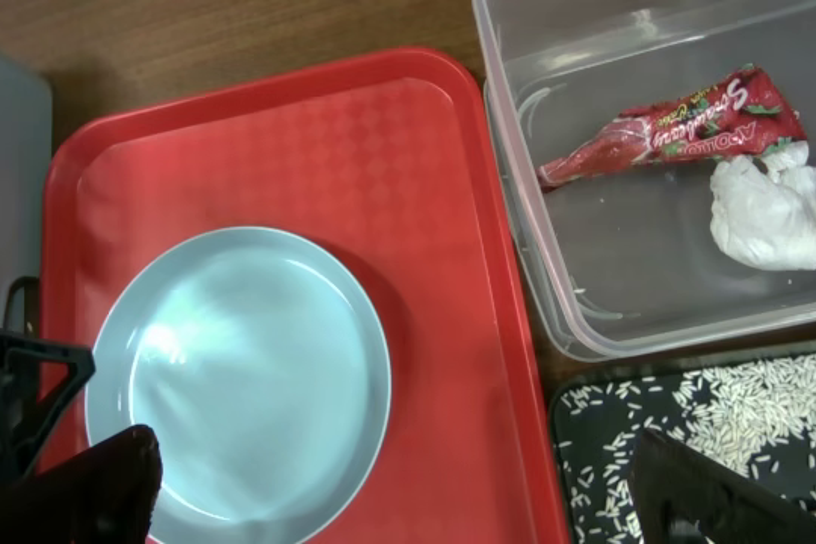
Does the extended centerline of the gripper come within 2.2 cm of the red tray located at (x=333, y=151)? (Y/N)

N

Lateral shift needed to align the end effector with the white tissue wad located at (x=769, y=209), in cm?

17.8 cm to the right

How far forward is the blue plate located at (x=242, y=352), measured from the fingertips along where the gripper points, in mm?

175 mm

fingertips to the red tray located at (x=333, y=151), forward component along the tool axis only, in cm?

24.6 cm

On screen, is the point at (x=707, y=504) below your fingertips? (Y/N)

Y

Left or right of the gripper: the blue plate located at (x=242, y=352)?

left

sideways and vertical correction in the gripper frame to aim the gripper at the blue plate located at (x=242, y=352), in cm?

9.2 cm to the left and 9.6 cm down

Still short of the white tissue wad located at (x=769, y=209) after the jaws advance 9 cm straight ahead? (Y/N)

Y

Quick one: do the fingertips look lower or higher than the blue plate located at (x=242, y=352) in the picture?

lower

